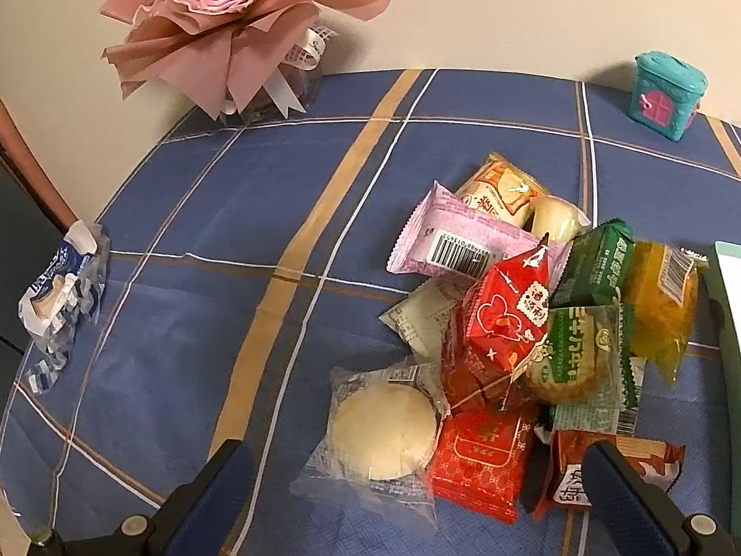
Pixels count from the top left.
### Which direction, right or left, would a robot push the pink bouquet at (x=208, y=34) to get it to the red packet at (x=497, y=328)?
right

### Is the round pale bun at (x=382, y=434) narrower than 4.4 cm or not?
No.

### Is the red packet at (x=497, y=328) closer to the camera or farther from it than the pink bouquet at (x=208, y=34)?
closer

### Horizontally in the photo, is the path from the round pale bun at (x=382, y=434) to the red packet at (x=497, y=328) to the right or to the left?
right

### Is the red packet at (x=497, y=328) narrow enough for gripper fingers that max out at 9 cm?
Yes.

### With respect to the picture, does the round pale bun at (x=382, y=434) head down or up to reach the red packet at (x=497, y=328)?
up

